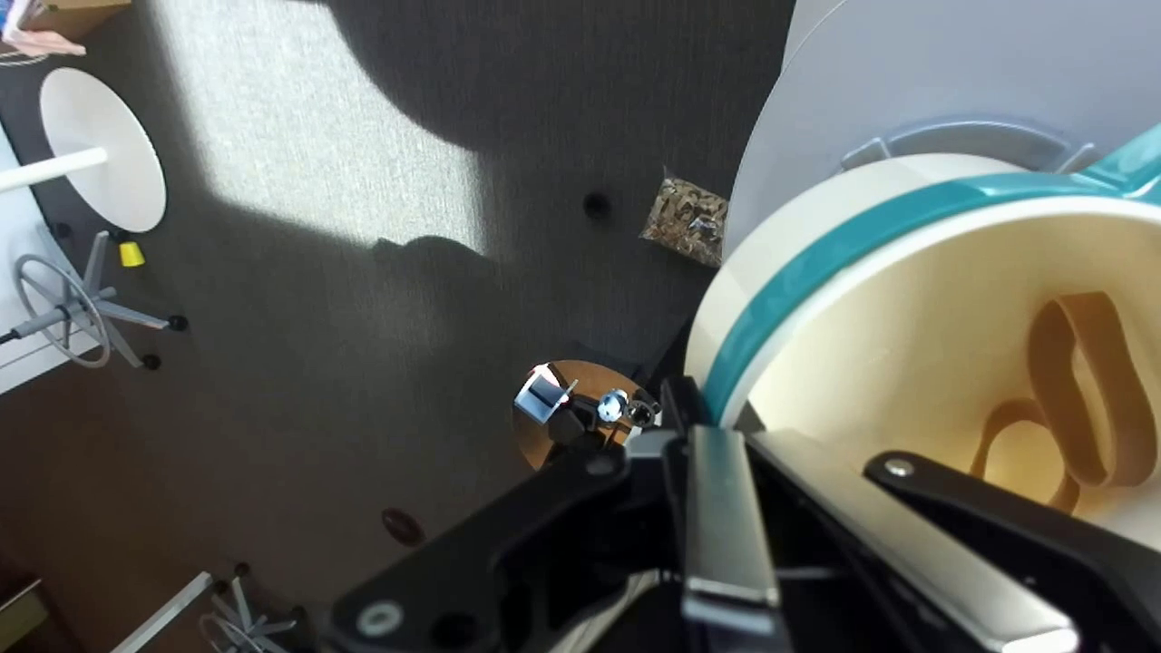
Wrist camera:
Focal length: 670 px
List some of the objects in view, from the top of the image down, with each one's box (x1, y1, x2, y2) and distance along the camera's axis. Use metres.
white round table base: [41, 68, 167, 232], 2.510 m
clear plastic bag: [640, 170, 728, 268], 1.628 m
black round object: [582, 192, 611, 219], 1.752 m
gray office chair base: [13, 226, 186, 369], 2.898 m
brown rubber band: [970, 292, 1157, 512], 0.168 m
black round object: [629, 403, 655, 426], 1.640 m
dark red oval object: [381, 508, 425, 547], 2.988 m

